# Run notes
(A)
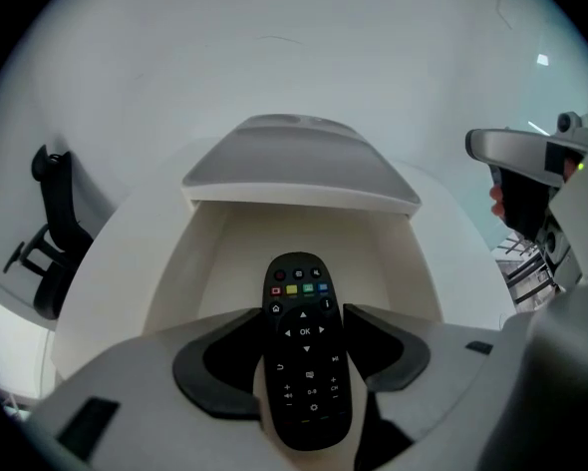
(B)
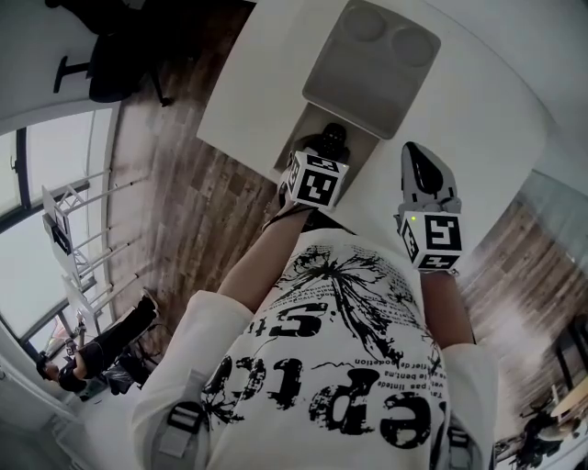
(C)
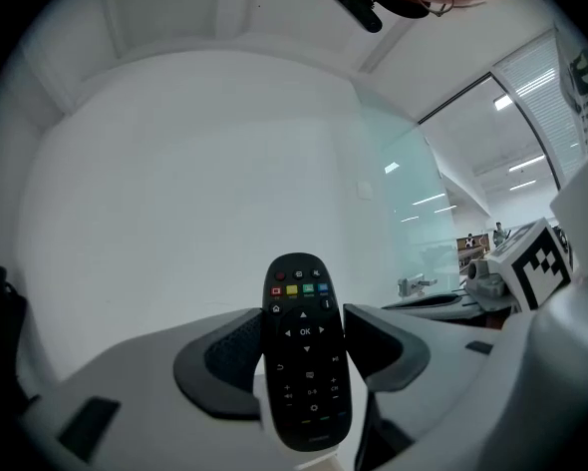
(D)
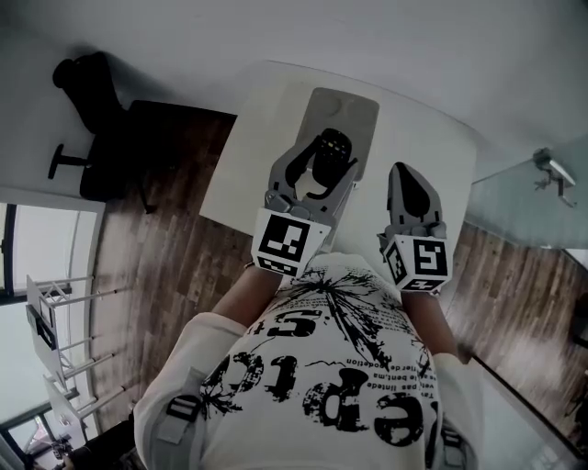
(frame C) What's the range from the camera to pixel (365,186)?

26.4 in

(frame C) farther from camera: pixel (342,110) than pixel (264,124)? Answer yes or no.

yes

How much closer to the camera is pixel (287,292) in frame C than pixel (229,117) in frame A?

9.4 in

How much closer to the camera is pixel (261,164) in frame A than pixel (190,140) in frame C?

14.2 in

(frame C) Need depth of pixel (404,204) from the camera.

28.3 in

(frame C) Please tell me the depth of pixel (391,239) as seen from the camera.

26.3 in

